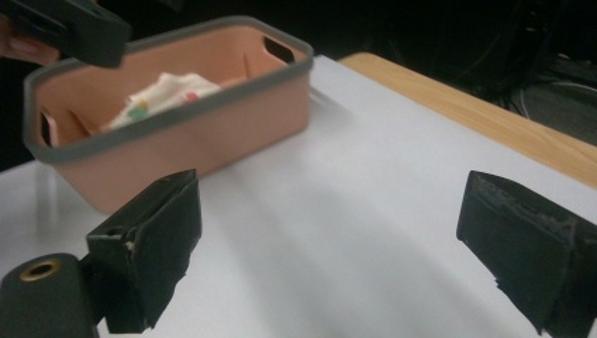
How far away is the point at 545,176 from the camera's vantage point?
0.928 feet

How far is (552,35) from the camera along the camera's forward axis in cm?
121.3

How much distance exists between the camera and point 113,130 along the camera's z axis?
0.235m

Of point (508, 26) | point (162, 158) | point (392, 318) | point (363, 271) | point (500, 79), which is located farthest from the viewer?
point (500, 79)

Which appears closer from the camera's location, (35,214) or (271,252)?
(271,252)

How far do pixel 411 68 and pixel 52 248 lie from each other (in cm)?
144.4

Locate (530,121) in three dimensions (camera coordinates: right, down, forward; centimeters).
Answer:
(28.7, -5.8, 37.5)

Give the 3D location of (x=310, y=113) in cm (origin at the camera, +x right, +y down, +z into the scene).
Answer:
(1.6, -7.0, 39.2)

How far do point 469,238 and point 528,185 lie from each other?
25.1cm

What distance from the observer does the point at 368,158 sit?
32.1 cm

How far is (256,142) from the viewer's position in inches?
13.06

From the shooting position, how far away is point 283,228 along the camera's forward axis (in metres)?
0.263

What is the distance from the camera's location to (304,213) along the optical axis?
27.4cm

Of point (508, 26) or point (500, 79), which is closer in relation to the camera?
point (508, 26)

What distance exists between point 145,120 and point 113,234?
0.210 metres

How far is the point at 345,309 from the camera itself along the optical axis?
8.26 inches

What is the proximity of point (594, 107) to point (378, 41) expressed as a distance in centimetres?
102.0
